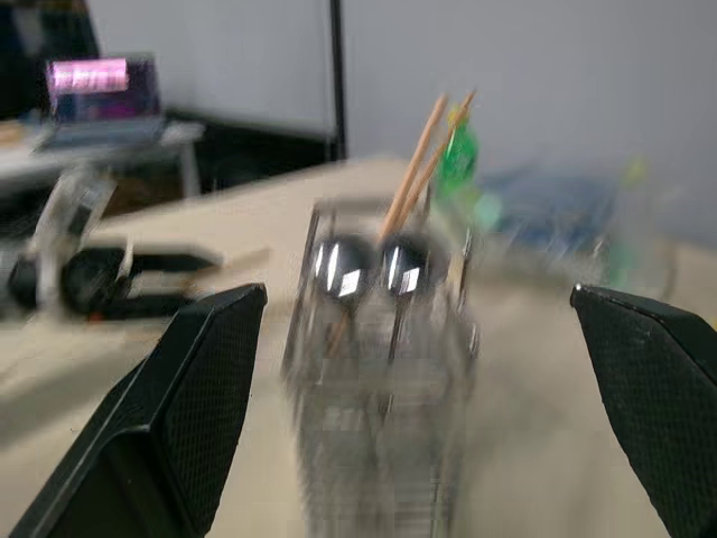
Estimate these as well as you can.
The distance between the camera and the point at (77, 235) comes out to thirty-one centimetres.
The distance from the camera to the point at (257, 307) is ten centimetres.
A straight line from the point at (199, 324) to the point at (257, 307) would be two centimetres long.
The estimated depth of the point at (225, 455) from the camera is eight centimetres.
